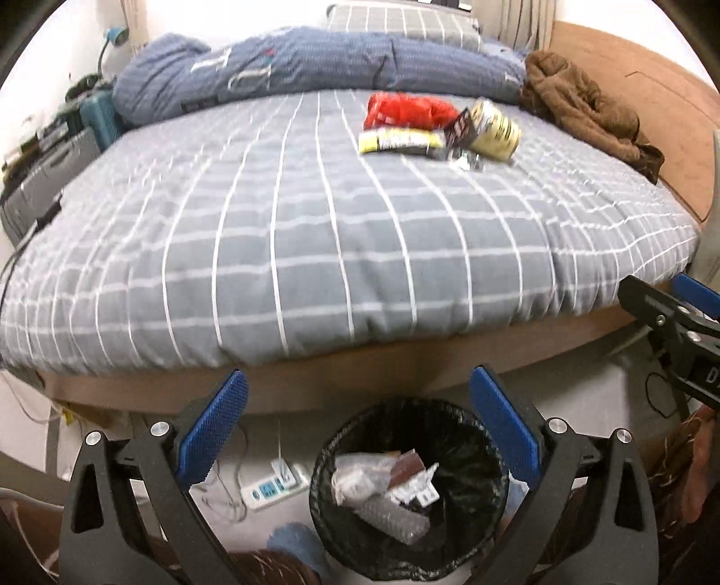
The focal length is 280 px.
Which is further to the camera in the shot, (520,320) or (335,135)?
(335,135)

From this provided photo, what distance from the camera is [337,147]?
328 mm

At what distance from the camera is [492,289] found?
0.664ft

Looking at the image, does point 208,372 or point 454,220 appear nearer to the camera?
point 454,220

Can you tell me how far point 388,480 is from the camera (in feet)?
1.27

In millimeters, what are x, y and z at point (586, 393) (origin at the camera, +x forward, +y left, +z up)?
(583, -694, -296)

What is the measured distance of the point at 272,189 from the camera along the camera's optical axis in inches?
9.93

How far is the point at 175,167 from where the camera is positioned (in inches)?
12.62

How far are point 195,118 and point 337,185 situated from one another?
761mm

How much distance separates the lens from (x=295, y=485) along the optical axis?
47.4 centimetres

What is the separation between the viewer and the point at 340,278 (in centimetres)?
19.3

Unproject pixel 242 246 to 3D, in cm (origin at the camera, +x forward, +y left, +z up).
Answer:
(19.7, 8.8, 3.8)

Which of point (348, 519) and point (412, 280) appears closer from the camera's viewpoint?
point (412, 280)

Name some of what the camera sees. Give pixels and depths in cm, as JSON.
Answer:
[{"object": "bin", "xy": [407, 488], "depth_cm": 42.4}, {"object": "bed", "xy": [314, 251], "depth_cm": 19.6}, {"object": "red bag", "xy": [402, 109], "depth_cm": 34.3}]

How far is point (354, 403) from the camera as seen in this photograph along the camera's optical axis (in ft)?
1.24

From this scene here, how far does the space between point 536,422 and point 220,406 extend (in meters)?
0.11

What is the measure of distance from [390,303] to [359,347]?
0.07 meters

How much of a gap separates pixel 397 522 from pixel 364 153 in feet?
1.90
